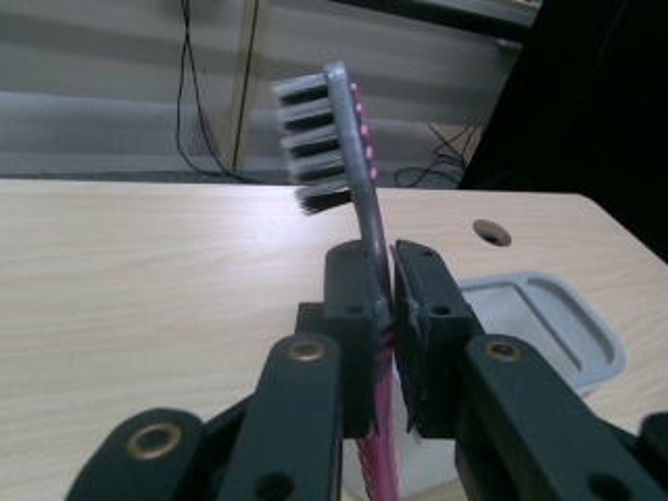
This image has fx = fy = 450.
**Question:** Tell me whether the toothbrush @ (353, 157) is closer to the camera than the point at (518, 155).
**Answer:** Yes.

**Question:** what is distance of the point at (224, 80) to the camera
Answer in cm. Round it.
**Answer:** About 143 cm.

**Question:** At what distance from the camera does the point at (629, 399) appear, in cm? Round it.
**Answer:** About 39 cm.

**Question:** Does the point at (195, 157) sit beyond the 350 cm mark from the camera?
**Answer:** No.

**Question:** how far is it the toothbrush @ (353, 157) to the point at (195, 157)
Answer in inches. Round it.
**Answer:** The distance is about 64 in.

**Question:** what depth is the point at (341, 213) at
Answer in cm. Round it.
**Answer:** It's roughly 49 cm from the lens.

